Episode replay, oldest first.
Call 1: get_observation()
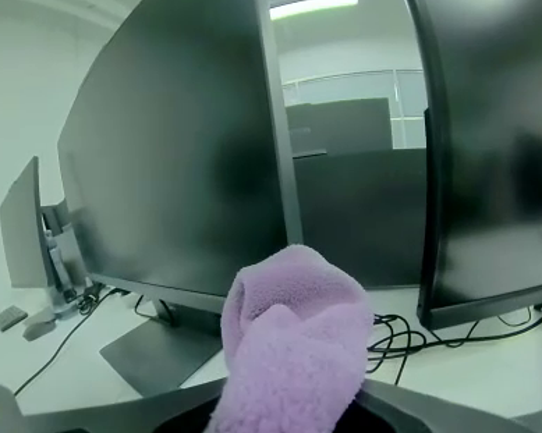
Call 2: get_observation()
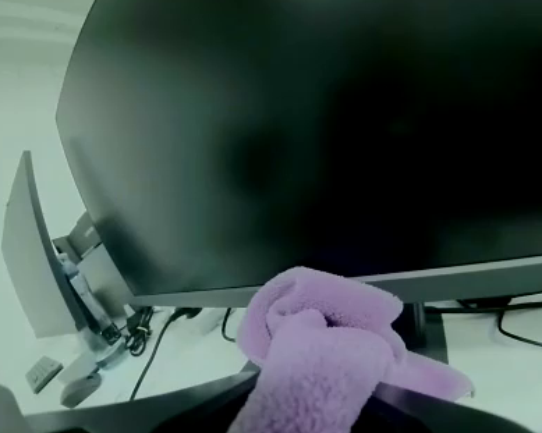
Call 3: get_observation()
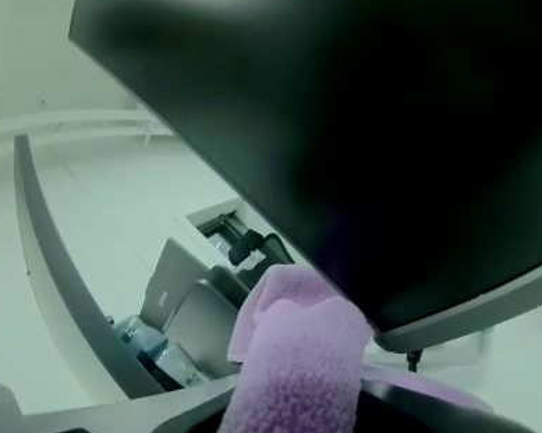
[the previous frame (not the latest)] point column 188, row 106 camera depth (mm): 120
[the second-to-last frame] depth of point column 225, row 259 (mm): 145
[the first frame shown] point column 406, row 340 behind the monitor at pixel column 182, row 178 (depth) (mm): 46
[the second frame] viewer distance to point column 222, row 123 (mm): 113
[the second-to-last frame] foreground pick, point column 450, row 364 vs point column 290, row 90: point column 290, row 90
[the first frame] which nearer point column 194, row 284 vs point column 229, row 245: point column 229, row 245
